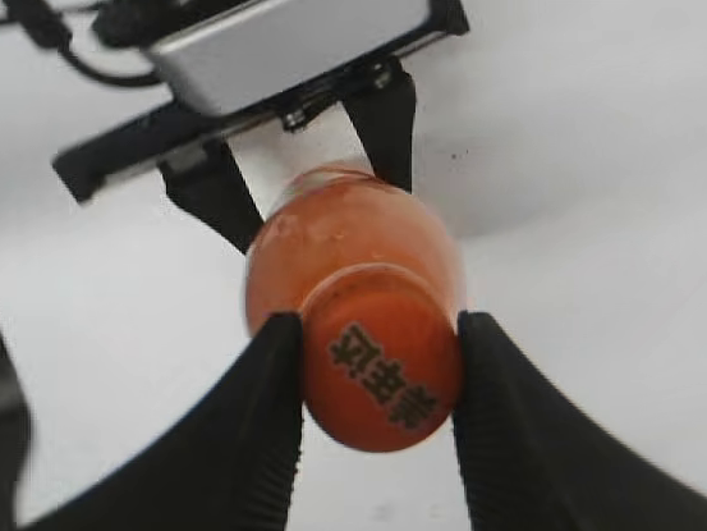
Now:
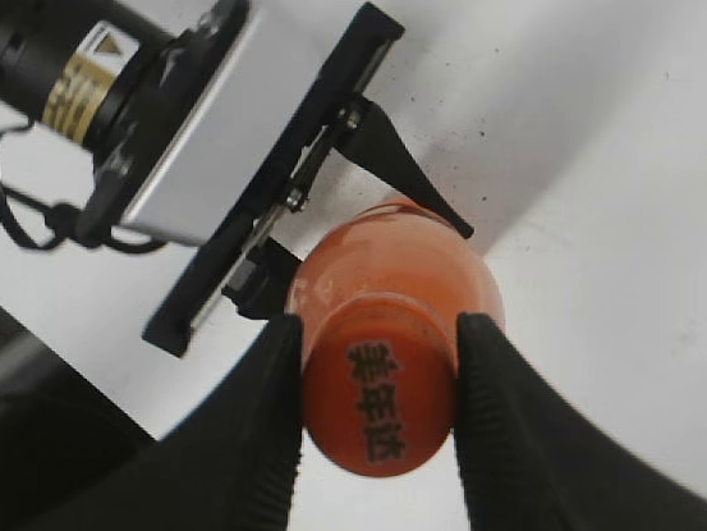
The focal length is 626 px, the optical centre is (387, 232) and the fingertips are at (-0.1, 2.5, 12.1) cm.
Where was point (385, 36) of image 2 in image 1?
[450, 25]
